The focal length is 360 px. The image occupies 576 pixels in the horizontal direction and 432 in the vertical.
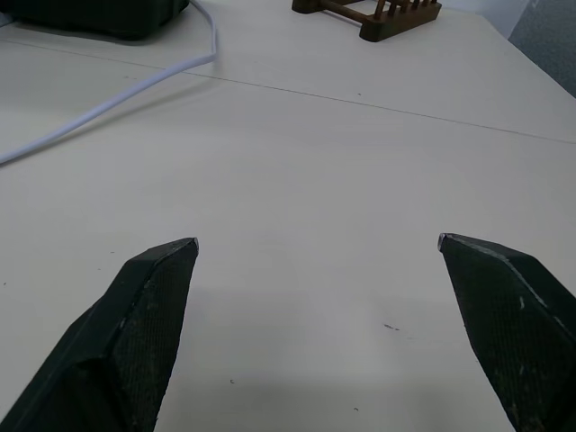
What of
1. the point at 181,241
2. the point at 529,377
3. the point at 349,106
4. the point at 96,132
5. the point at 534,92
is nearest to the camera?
the point at 529,377

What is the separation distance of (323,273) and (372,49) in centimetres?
31.3

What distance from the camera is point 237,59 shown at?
0.307 meters

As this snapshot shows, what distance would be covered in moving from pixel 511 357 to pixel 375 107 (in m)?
0.243

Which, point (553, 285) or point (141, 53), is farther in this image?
point (141, 53)

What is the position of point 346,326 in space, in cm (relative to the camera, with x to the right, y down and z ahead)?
(2.5, 4.3, 13.9)

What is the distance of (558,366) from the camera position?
0.060 m

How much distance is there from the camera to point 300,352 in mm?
128

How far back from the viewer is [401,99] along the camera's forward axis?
0.301 metres

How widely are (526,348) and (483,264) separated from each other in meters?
0.019

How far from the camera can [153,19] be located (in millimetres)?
300

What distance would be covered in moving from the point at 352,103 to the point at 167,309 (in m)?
0.244

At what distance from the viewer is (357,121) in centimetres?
26.2

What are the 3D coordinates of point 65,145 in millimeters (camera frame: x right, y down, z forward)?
(-120, -39, 193)

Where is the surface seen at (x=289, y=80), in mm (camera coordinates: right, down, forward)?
(5, -112, 294)

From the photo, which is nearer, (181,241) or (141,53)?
(181,241)

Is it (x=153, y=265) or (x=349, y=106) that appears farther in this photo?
(x=349, y=106)

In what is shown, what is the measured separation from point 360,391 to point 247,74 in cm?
25.1

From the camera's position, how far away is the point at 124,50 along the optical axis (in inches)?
11.59

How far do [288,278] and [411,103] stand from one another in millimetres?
221

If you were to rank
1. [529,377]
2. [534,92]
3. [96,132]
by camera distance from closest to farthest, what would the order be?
[529,377], [96,132], [534,92]

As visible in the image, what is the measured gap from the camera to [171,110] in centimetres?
23.5

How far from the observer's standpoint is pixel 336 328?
0.137 meters
